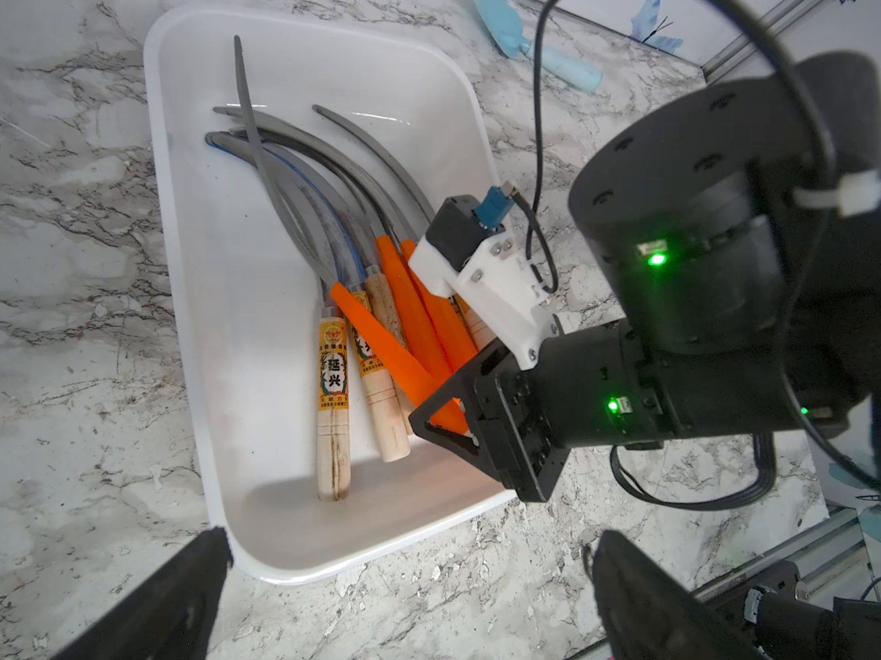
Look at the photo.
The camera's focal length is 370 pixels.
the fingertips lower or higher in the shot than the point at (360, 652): higher
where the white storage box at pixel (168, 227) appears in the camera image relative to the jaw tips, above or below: above
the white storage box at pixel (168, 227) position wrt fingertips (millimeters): left: 134, then up: 44, then forward: 153
